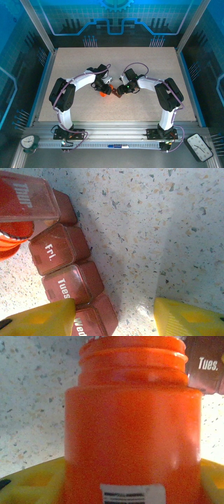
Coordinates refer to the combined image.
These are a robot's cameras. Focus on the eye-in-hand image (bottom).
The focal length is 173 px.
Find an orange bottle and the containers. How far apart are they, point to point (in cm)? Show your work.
Orange bottle: pixel (131, 417), depth ≈ 4.7 cm
Containers: pixel (208, 365), depth ≈ 10.8 cm
Gap across the image ≈ 5.6 cm
Depth gap = 10.8 − 4.7 = 6.1 cm
Distance = √(gap across the image² + depth gap²) = √(5.6² + 6.1²) = 8.3 cm
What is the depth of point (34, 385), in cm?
10.3
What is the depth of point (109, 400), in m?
0.05
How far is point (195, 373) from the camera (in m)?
0.11
